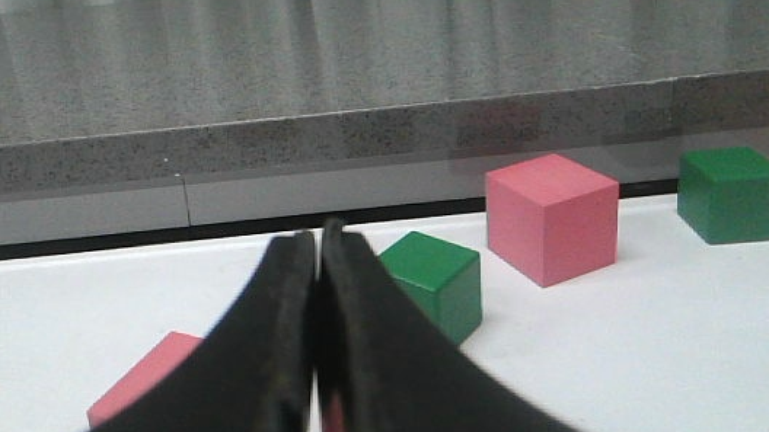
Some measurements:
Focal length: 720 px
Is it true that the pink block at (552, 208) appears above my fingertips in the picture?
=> Yes.
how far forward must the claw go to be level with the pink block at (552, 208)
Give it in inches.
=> Along where the gripper points, the separation between its tips and the pink block at (552, 208) is 11.6 inches.
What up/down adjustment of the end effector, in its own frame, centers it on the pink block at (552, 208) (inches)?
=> The TCP, moving up or down in the gripper's own frame to center on the pink block at (552, 208), needs to go 5.3 inches down.
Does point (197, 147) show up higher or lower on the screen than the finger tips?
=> Point (197, 147) is higher in the shot.
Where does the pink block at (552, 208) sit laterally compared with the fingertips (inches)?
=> Measured left/right from the fingertips, the pink block at (552, 208) sits 5.9 inches to the right.
